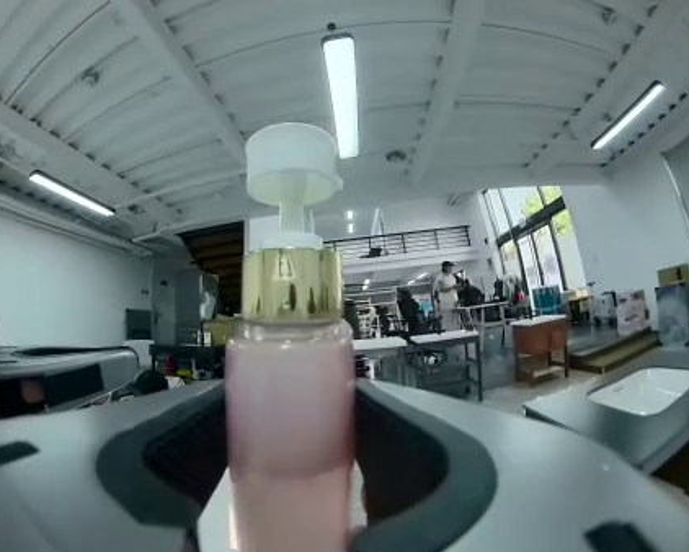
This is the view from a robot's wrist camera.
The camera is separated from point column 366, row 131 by 235 cm.
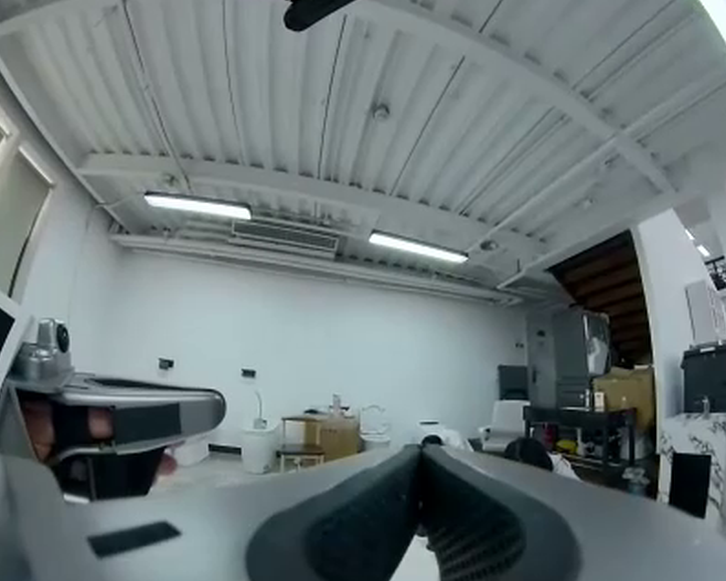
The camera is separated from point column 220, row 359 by 365 cm.
